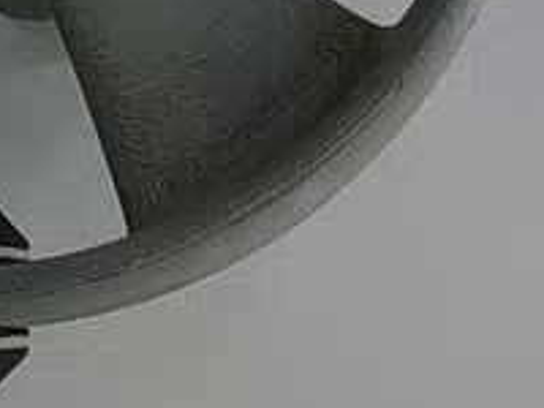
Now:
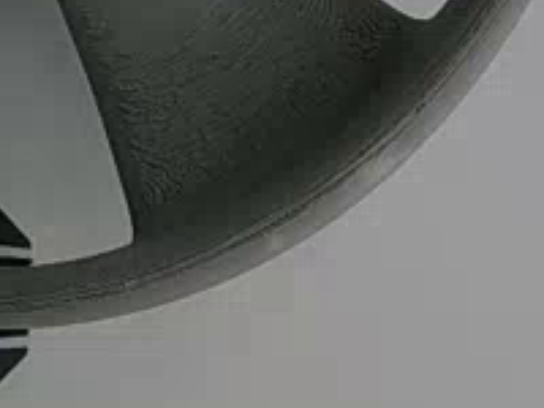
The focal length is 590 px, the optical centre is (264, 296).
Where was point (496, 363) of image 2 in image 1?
[392, 348]
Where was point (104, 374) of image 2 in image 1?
[95, 351]
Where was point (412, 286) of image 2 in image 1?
[328, 289]
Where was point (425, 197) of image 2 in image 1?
[339, 221]
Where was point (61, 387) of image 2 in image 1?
[62, 361]
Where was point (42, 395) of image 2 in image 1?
[47, 367]
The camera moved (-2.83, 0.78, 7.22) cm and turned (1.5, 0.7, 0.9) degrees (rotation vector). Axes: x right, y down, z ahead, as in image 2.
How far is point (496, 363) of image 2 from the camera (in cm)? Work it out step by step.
Same point in image 1: (392, 348)
Lens distortion: small
With the camera's turn undone = (392, 348) rotated by (-1.5, -0.7, -0.9) degrees = (386, 361)
Shift in x = 386 - 496 = -110 px
Pixels from centre = 386 - 264 = 122 px
Depth = (focal length × move right - pixels from centre × move ahead) / shift = (590 × (-2.83) - 122 × 7.22) / (-110) = (-1669.7 - 880.84) / (-110) = -2550.54 / (-110) = 23.2 cm
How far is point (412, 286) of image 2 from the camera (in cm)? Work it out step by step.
Same point in image 1: (328, 289)
Lens distortion: small
With the camera's turn undone = (328, 289) rotated by (-1.5, -0.7, -0.9) degrees = (321, 303)
Shift in x = 321 - 412 = -91 px
Pixels from centre = 321 - 264 = 57 px
Depth = (focal length × move right - pixels from centre × move ahead) / shift = (590 × (-2.83) - 57 × 7.22) / (-91) = (-1669.7 - 411.54) / (-91) = -2081.24 / (-91) = 22.9 cm
